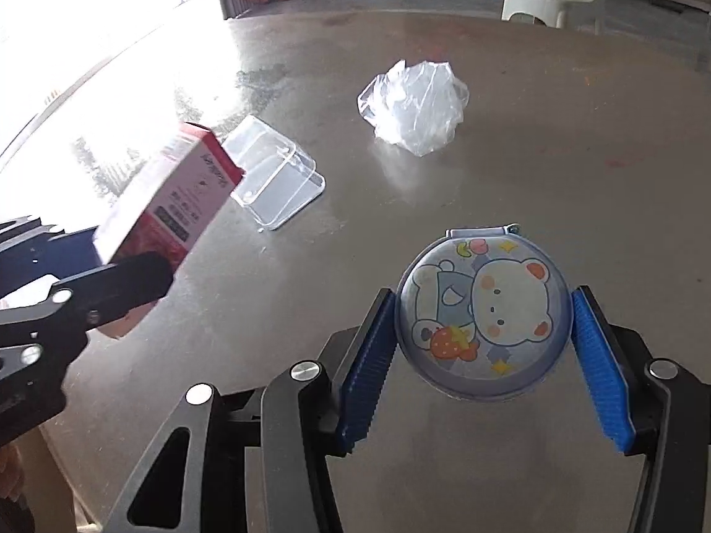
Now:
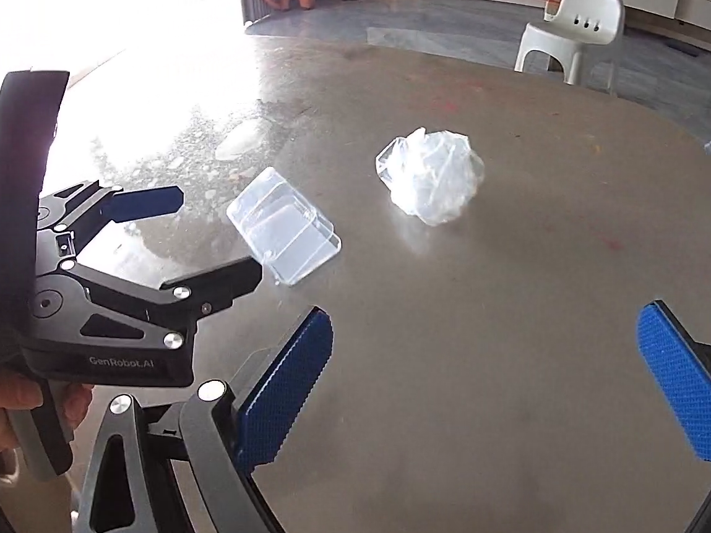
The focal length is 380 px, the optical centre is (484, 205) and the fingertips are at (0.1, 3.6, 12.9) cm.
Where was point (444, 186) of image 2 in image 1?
[427, 111]
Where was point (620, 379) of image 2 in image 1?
[636, 295]
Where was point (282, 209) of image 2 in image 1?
[262, 156]
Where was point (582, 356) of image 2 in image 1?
[592, 272]
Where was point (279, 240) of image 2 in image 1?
[258, 182]
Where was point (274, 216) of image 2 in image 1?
[254, 163]
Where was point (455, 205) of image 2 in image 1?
[441, 131]
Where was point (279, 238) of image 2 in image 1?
[258, 180]
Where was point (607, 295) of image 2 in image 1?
[613, 210]
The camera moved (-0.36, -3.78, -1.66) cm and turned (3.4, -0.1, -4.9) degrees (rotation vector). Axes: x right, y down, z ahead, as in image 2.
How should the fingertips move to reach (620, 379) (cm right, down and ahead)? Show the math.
Same point in image 1: (636, 295)
Lens distortion: too large to triangulate
Depth: about 20.4 cm
Right of the camera: about 8.3 cm
Down from the camera: about 10.7 cm
From the fingertips = (right, down, depth) - fingertips = (8.3, 10.7, 20.4) - (0.1, 3.6, 12.9) = (8.2, 7.1, 7.5) cm
Between the fingers? no
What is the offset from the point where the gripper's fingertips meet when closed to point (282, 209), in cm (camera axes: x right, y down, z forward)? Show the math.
Same point in image 1: (262, 156)
Lens distortion: too large to triangulate
Depth: about 25.8 cm
Right of the camera: about -15.3 cm
Down from the camera: about 0.3 cm
From the fingertips = (right, down, depth) - fingertips = (-15.3, 0.3, 25.8) - (0.1, 3.6, 12.9) = (-15.4, -3.3, 12.9) cm
Between the fingers? no
